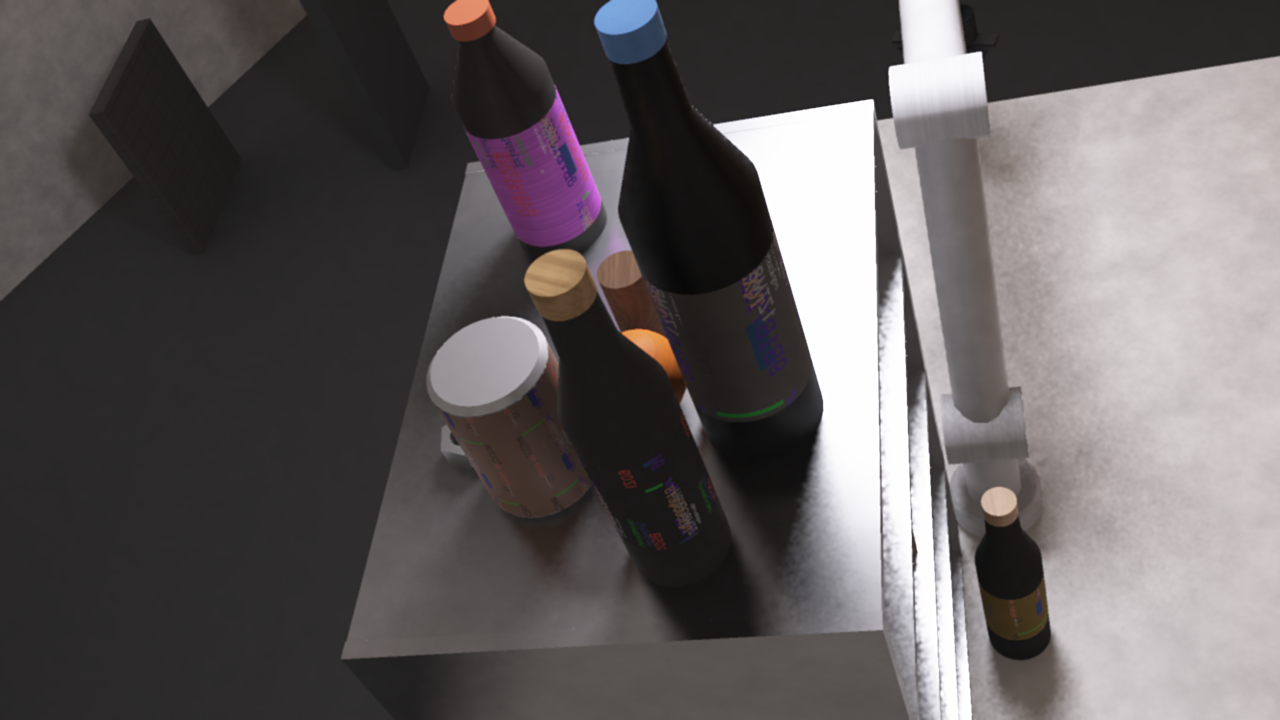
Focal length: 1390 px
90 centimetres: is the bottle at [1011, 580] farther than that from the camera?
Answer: yep
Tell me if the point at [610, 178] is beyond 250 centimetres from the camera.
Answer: nope
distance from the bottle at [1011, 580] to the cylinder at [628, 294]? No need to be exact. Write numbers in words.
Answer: fifty-six centimetres
